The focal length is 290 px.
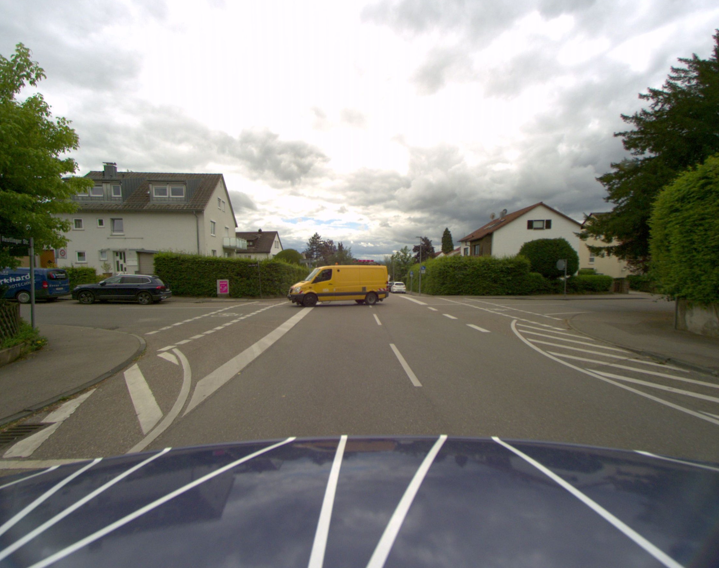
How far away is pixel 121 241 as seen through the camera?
964 inches

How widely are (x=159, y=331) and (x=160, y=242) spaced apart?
18.8 m

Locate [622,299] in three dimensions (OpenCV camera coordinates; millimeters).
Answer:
(22612, 1362, 26555)

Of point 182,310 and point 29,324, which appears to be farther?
point 182,310

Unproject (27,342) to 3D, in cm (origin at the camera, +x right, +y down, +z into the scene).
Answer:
(-745, 132, 620)

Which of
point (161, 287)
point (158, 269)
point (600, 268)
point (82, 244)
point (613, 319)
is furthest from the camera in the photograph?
point (600, 268)

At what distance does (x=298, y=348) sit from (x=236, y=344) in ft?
6.45

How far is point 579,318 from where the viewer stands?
14.5 meters

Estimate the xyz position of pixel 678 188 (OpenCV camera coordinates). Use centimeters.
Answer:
(918, -276, 905)

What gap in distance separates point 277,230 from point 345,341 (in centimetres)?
5432

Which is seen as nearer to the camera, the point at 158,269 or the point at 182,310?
the point at 182,310

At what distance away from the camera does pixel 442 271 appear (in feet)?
94.8

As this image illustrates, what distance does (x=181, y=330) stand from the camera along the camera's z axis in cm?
1124

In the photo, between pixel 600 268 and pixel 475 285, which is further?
pixel 600 268

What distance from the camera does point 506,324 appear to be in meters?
12.2

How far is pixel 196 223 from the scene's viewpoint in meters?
25.3

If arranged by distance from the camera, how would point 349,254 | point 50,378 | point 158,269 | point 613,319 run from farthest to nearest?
point 349,254 > point 158,269 > point 613,319 > point 50,378

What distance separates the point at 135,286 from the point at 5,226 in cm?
971

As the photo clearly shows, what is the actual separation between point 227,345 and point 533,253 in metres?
28.0

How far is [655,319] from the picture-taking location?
15.0 metres

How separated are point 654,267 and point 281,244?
57.9 metres

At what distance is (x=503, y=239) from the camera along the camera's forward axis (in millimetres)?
34499

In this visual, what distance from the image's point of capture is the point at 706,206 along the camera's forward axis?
308 inches
